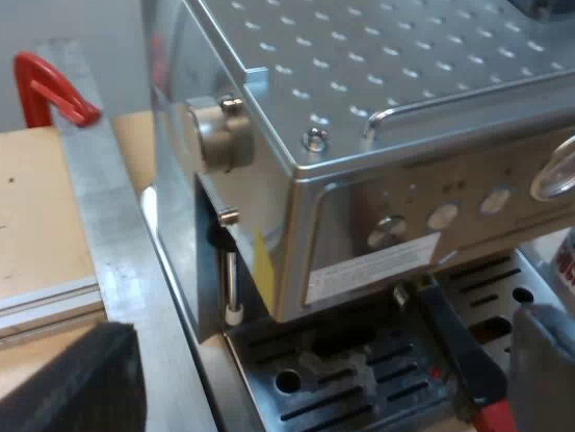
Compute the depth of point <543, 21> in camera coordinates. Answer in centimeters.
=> 31.7 cm.
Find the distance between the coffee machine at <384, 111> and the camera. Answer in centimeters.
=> 24.2 cm.
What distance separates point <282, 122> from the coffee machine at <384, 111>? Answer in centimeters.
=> 4.0 cm.
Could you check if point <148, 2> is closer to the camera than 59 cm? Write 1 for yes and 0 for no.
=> 1
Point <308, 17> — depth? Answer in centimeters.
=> 29.9 cm.
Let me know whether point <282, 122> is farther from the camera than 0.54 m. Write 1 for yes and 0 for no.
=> 0
